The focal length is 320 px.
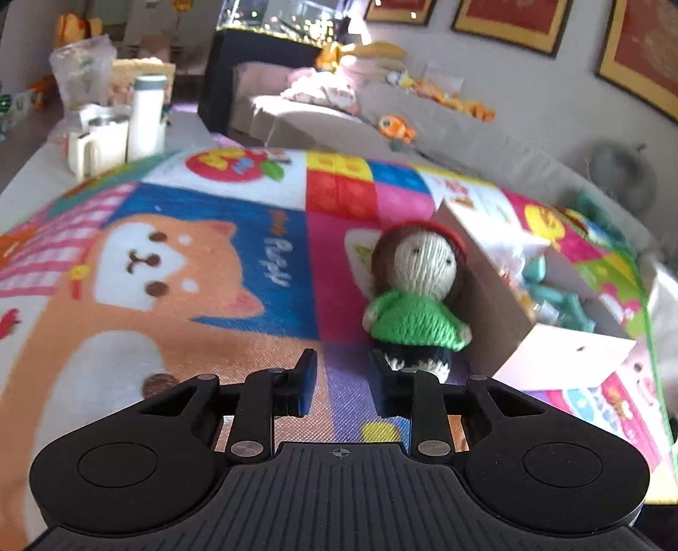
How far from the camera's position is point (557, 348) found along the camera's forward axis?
0.619ft

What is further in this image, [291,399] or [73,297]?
[73,297]

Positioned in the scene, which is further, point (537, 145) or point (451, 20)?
point (451, 20)

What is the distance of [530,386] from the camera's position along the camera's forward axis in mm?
216

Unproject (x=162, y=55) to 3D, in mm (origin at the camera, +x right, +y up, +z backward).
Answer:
(-1861, 2342, -2288)

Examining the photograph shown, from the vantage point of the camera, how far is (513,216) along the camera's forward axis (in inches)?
20.44

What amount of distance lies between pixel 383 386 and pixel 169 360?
12.0 cm

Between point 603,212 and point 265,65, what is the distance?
202.3 cm

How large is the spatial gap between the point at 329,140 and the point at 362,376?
1095 mm

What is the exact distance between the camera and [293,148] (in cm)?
121.7

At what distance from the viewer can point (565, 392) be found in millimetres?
231

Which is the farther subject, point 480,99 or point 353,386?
point 480,99

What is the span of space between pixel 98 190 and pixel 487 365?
43.8cm

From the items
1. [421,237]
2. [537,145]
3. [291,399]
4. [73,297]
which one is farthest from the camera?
[537,145]

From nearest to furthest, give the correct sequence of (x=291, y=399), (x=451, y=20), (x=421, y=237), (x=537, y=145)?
(x=291, y=399)
(x=421, y=237)
(x=537, y=145)
(x=451, y=20)

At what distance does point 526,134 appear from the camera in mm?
1190

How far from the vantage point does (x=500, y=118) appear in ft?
4.189

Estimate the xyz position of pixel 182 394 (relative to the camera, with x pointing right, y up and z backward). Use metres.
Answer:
(-0.046, -0.033, -0.080)

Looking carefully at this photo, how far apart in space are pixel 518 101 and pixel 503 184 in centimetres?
52.6

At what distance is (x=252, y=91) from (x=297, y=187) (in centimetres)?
173.3

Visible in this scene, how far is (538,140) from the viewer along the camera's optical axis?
114.8 cm

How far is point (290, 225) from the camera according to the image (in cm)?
31.3

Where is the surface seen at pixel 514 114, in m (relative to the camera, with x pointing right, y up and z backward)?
(0.840, 0.802, -1.215)
